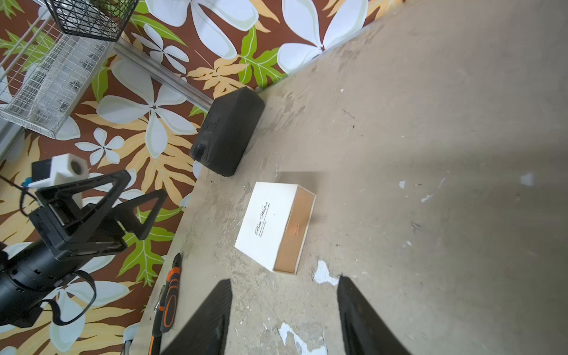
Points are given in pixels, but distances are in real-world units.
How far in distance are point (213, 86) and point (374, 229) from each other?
0.633 m

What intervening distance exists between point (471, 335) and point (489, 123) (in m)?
0.136

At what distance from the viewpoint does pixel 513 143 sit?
136 mm

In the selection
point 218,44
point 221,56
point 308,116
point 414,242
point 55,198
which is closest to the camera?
point 414,242

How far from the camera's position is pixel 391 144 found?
0.653 ft

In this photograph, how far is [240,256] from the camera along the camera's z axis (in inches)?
12.59

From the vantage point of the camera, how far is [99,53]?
0.429 m

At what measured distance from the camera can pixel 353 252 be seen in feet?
0.608

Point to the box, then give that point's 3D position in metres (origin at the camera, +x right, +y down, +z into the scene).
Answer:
(269, 222), at (-0.016, 0.050, 0.237)

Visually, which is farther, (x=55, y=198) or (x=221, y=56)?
(x=221, y=56)

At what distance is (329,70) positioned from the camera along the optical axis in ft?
1.080

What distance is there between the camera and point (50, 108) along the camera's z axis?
15.11 inches

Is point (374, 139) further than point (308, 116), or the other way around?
point (308, 116)

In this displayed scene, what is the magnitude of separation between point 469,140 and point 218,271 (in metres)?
0.375

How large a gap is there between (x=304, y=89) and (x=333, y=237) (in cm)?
26.3

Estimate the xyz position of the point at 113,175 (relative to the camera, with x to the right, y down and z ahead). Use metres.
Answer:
(-0.198, -0.001, 0.234)

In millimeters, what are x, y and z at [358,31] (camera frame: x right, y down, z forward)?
(131, -236, 347)

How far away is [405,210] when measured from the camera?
0.167 metres
